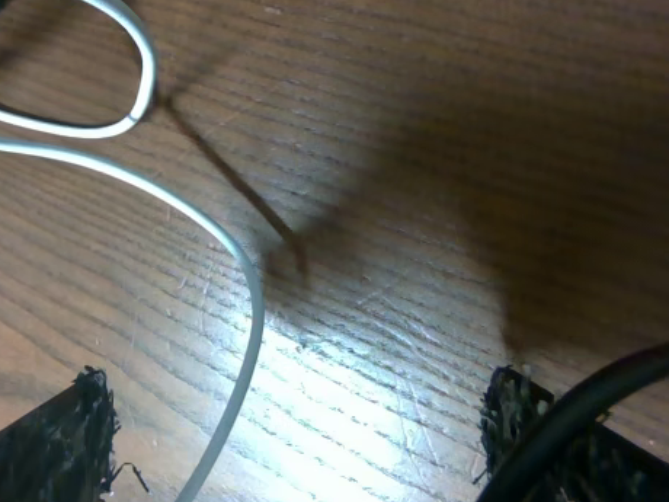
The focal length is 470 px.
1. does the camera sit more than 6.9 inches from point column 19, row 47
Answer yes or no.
No
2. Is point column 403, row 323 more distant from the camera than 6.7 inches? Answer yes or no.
No
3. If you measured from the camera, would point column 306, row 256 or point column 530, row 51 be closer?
Point column 530, row 51
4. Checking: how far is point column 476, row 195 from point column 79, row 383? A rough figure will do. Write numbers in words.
Four inches
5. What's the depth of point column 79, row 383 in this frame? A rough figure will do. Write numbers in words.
Four inches
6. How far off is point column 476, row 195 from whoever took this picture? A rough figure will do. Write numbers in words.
Four inches
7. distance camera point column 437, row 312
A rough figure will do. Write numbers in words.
Five inches
